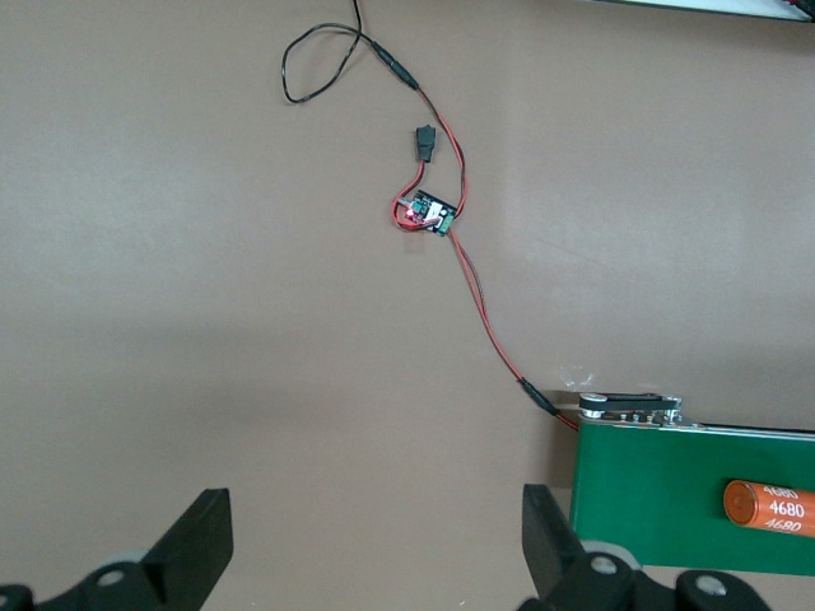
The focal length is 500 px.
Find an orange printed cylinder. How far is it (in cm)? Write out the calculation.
Location: (769, 505)
Edge pixels: (766, 529), (773, 485)
Size in the image = √((773 - 766)² + (529 - 485)²) = 45 px
Real size ≈ 4.4 cm
Distance from the camera = focal length × real size / size in the image = 500 × 4.4 / 45 = 48.9 cm
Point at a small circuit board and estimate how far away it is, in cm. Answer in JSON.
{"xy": [432, 213], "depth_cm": 54.7}
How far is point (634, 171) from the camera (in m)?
0.559
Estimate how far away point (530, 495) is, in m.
0.139
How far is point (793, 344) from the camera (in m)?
0.579
